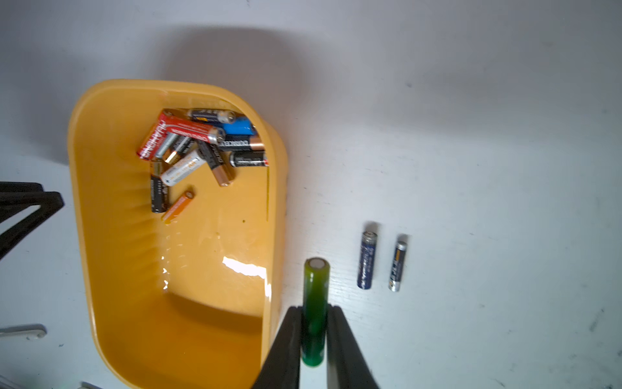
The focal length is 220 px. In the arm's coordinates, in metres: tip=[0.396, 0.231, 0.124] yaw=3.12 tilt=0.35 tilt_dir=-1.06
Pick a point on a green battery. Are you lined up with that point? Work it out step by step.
Green battery: at (316, 265)
Spot straight below the gripper: (311, 317)
Offset right in the picture ≈ 0.002 m
Offset up in the picture ≈ 0.027 m
Picture right, in the arm's axes = (cos(yaw), sin(yaw)) = (cos(3.12), sin(3.12)) = (-1.000, 0.022)
Picture up, in the arm's axes = (-sin(yaw), cos(yaw)) = (-0.022, -1.000)
Move = offset right × picture right + offset up × picture up = 0.002 × (-1.000, 0.022) + 0.027 × (-0.022, -1.000) = (-0.003, -0.027) m
Target = tip + move = (0.396, 0.231) + (-0.003, -0.027) = (0.393, 0.204) m
Distance to move = √((-0.003)² + (-0.027)²) = 0.027 m
Lined up (within 0.02 m)? 0.027 ≥ 0.02, so no
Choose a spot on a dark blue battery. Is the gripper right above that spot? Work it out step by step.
Dark blue battery: at (370, 238)
Spot straight below the gripper: (311, 317)
Offset right in the picture ≈ 0.032 m
Offset up in the picture ≈ 0.000 m
Picture right, in the arm's axes = (cos(yaw), sin(yaw)) = (cos(3.12), sin(3.12)) = (-1.000, 0.022)
Picture up, in the arm's axes = (-sin(yaw), cos(yaw)) = (-0.022, -1.000)
Move = offset right × picture right + offset up × picture up = 0.032 × (-1.000, 0.022) + 0.000 × (-0.022, -1.000) = (-0.032, 0.001) m
Target = tip + move = (0.396, 0.231) + (-0.032, 0.001) = (0.364, 0.232) m
Distance to move = √((-0.032)² + 0.001²) = 0.032 m
Lined up (within 0.02 m)? 0.032 ≥ 0.02, so no
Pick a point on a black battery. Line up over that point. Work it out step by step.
Black battery: at (400, 246)
Spot straight below the gripper: (311, 317)
Offset right in the picture ≈ 0.058 m
Offset up in the picture ≈ -0.006 m, after correcting for the viewing angle (in raw pixels, the point is above the landing spot)
Picture right, in the arm's axes = (cos(yaw), sin(yaw)) = (cos(3.12), sin(3.12)) = (-1.000, 0.022)
Picture up, in the arm's axes = (-sin(yaw), cos(yaw)) = (-0.022, -1.000)
Move = offset right × picture right + offset up × picture up = 0.058 × (-1.000, 0.022) + (-0.006) × (-0.022, -1.000) = (-0.058, 0.007) m
Target = tip + move = (0.396, 0.231) + (-0.058, 0.007) = (0.338, 0.238) m
Distance to move = √((-0.058)² + 0.007²) = 0.058 m
Lined up before the move (within 0.02 m)? 0.058 ≥ 0.02, so no
